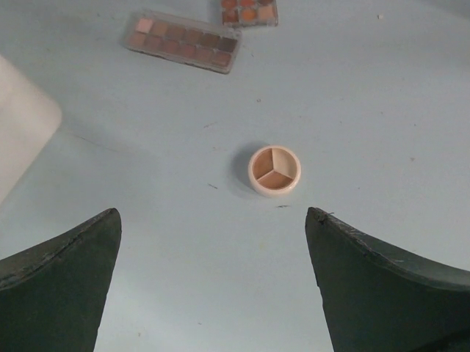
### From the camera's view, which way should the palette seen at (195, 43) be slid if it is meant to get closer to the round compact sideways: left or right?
Right.

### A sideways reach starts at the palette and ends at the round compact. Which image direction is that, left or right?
Right.

